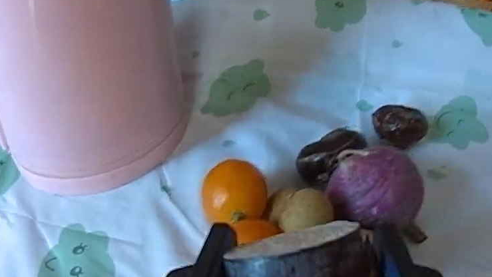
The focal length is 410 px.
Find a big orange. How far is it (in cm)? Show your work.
Pixel: (236, 188)
Endpoints: (202, 191), (267, 191)
Span in the image = 267 - 202 = 65 px
Actual span ≈ 3.3 cm
Distance = focal length · actual span / span in the image = 410 · 3.3 / 65 = 20.8 cm
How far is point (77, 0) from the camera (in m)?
0.176
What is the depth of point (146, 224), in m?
0.213
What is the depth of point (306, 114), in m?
0.304
